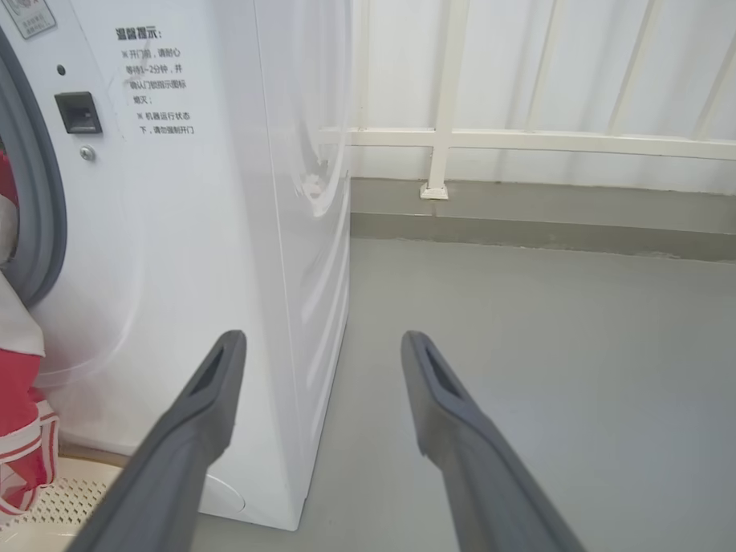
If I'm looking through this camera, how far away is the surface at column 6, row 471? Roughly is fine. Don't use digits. Twenty-five centimetres.
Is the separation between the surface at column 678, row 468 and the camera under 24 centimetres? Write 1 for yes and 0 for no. 0
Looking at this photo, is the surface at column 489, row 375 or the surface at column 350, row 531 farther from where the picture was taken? The surface at column 489, row 375.
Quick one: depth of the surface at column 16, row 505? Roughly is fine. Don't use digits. Twenty-six centimetres.
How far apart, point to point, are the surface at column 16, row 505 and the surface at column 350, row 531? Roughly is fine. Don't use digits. Thirty-two centimetres.
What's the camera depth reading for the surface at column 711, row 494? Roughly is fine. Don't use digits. Forty-eight centimetres.
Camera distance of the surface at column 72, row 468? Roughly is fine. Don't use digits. Thirty-six centimetres.
